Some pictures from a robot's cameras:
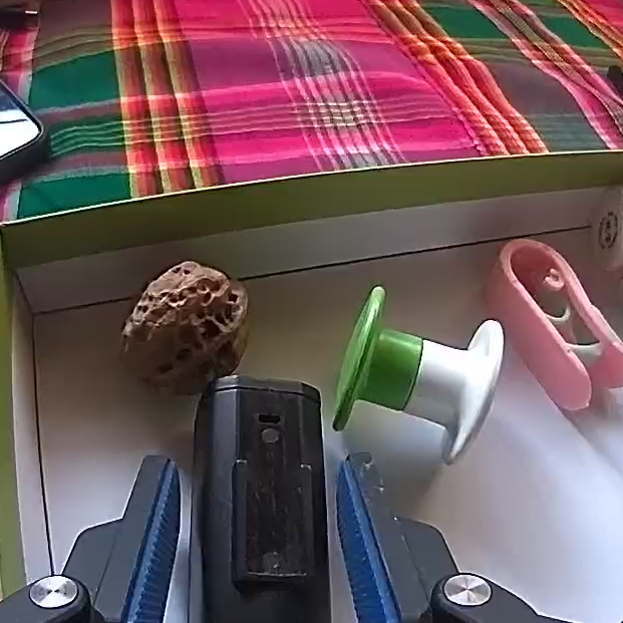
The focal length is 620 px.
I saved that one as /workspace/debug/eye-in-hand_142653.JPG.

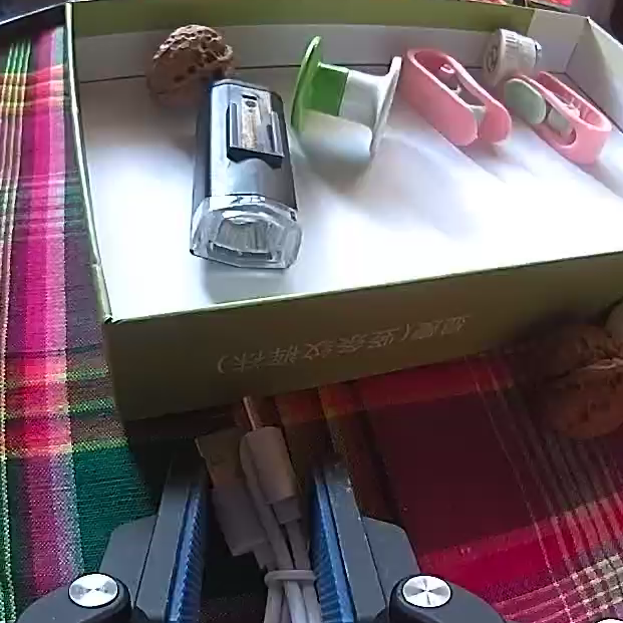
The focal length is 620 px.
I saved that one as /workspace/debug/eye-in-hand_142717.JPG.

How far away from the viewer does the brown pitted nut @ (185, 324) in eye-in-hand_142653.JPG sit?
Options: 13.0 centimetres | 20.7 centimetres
13.0 centimetres
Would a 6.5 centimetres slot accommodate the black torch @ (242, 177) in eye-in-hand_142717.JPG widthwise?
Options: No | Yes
Yes
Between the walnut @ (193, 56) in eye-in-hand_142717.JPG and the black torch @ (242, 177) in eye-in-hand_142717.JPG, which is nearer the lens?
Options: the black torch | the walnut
the black torch
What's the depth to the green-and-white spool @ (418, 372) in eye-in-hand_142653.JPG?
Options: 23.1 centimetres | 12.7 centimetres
12.7 centimetres
